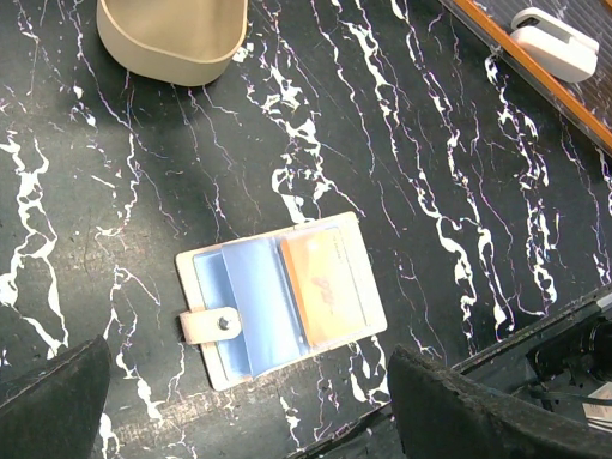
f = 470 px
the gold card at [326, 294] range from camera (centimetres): 37.5
